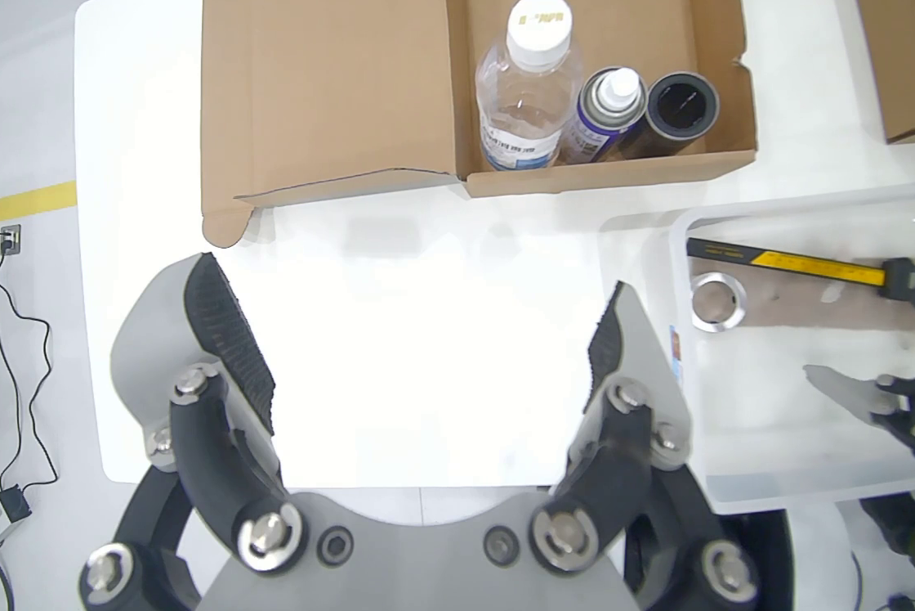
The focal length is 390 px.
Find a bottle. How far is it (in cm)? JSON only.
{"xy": [526, 83], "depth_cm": 21.3}
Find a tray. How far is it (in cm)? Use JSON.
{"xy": [803, 204], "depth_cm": 31.1}
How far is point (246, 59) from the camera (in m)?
0.385
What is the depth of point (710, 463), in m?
0.328
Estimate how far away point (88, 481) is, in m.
1.307
